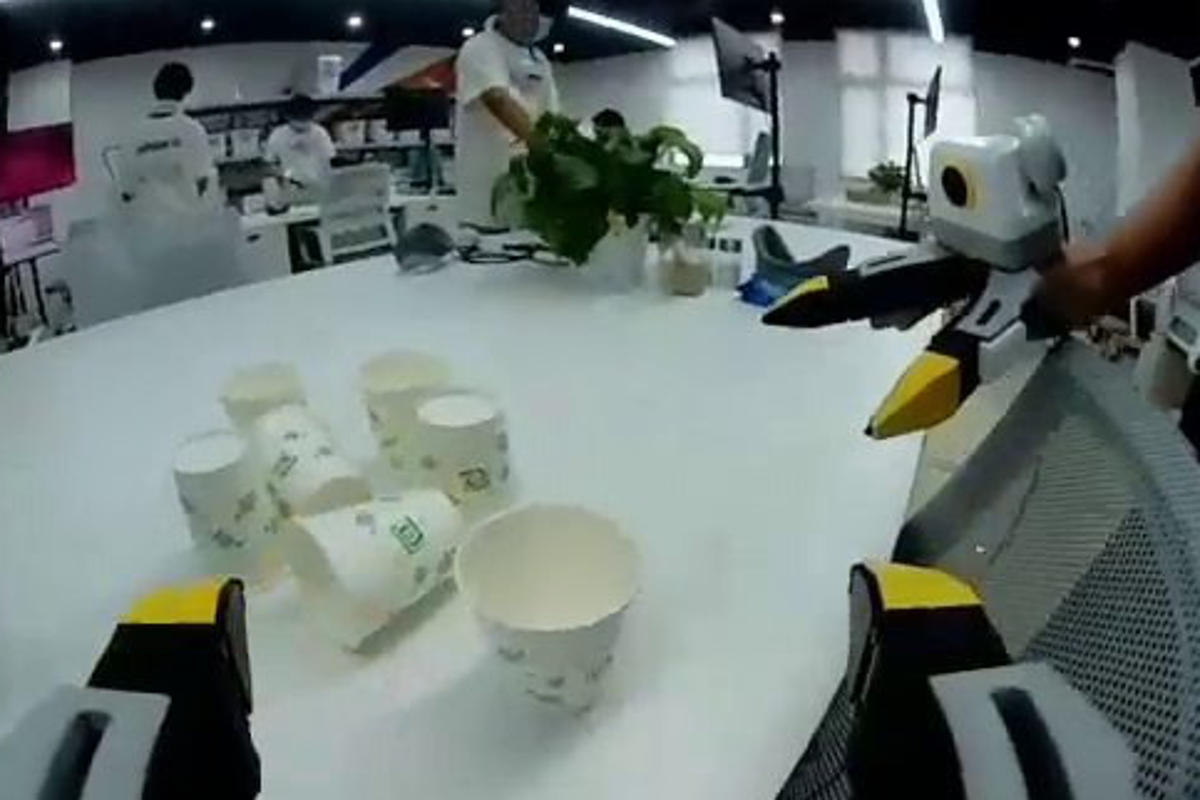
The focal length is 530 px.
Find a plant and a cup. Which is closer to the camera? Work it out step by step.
Plant: at (575, 185), depth ≈ 78.4 cm
Cup: at (547, 572), depth ≈ 20.6 cm
Compare the depths: 20.6 < 78.4
Answer: cup
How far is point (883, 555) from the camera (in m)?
0.26
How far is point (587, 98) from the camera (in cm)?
641.3
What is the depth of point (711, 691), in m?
0.20
